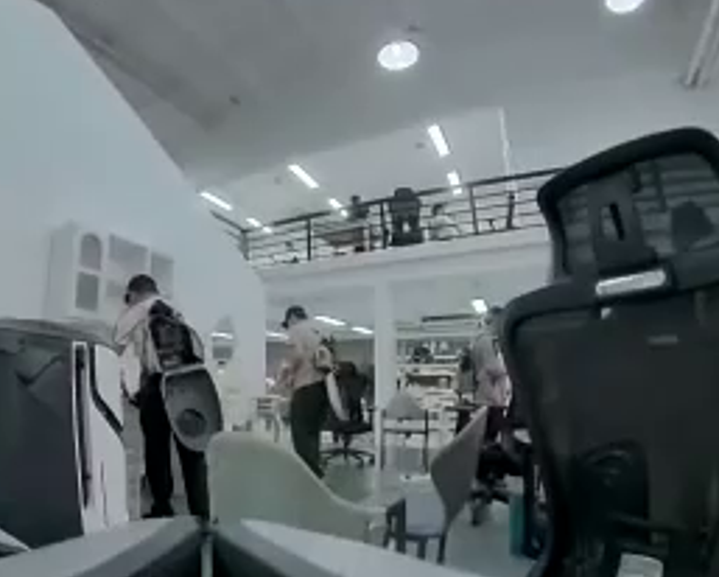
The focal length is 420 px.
Query: Would the spot at pixel (x=253, y=186) be farther from the viewpoint than the spot at pixel (x=46, y=483)?
Result: Yep
Query: Estimate depth: the spot at pixel (x=524, y=329). Report lengths in cm. Round it.
Result: 71 cm, roughly.
Query: What's the camera's distance to the spot at pixel (x=74, y=7) in cm? Round it.
Result: Looks like 386 cm.
Query: depth of the spot at pixel (x=60, y=345)
Report lengths in cm. Round it.
Result: The camera is 101 cm from the spot at pixel (x=60, y=345).
Query: Between the spot at pixel (x=9, y=387) and the spot at pixel (x=569, y=124), which is further from where the shot was taken?
Result: The spot at pixel (x=569, y=124) is the farther one.
Query: Estimate the real-world distance between the spot at pixel (x=253, y=186) and the spot at pixel (x=46, y=483). Report lengths in cm. Round it.
Result: Looks like 650 cm.
